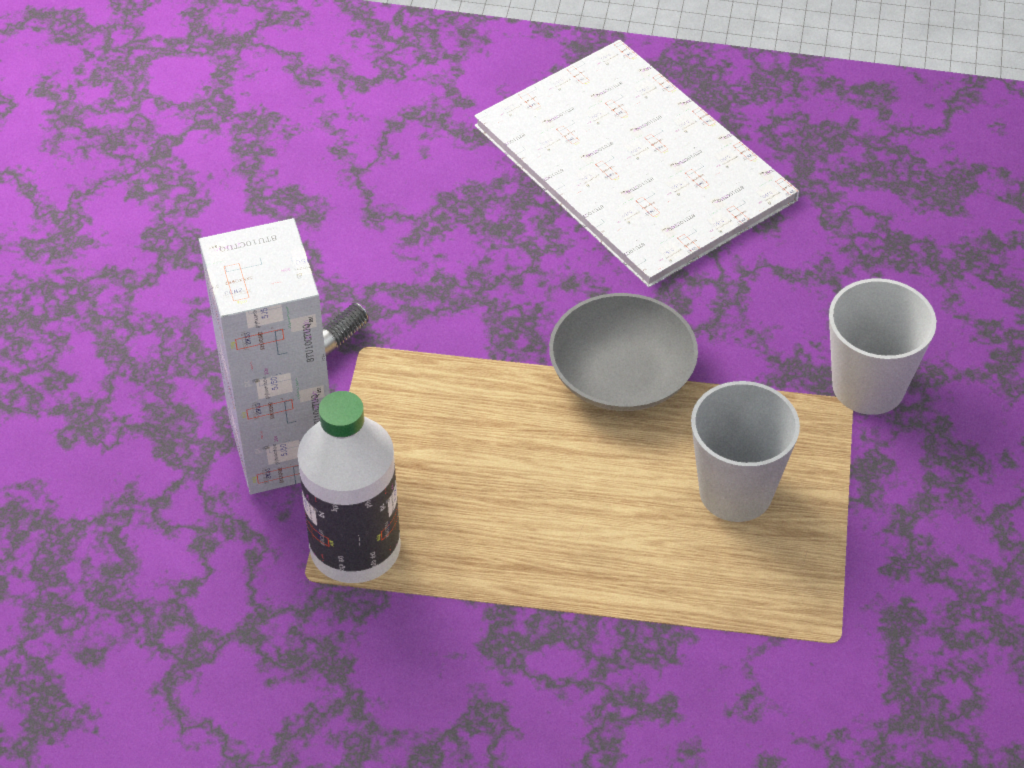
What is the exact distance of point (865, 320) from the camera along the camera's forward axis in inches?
63.53

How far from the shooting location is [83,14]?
1907 mm

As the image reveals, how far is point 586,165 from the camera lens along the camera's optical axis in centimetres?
176.6

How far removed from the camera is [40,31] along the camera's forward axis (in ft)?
6.21

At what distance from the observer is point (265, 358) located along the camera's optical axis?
1451 mm

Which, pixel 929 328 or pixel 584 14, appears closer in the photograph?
pixel 929 328

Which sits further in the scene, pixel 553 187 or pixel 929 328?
pixel 553 187

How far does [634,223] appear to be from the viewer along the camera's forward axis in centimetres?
172.3

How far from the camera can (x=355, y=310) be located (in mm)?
1647

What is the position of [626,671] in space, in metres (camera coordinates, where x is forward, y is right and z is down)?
(1.466, 0.080, 0.201)

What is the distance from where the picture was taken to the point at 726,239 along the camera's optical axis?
1727mm

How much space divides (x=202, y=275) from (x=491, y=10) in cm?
133.0

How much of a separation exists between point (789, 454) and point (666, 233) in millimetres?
292

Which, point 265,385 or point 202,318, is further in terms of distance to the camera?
point 202,318

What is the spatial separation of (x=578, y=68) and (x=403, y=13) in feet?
0.59

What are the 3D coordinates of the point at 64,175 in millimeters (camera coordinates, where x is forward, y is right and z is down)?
(1776, -379, -177)

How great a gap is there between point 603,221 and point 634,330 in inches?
4.65

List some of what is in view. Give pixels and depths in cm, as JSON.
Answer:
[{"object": "bottle", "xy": [349, 492], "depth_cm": 142.7}, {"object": "bowl", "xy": [623, 351], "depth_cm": 164.5}]
